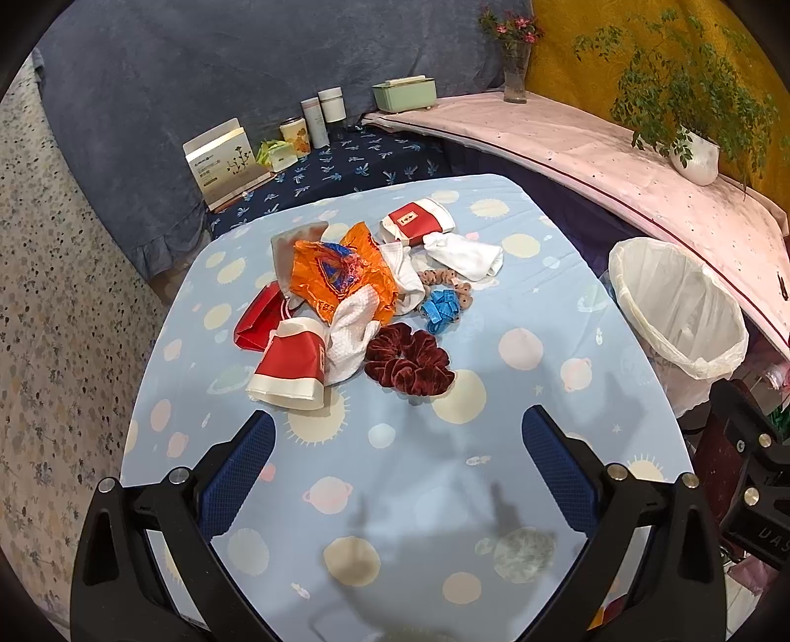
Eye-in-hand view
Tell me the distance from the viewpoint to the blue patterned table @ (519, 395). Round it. About 26 cm from the camera.
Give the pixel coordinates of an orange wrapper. (336, 277)
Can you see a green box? yes
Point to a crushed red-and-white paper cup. (292, 366)
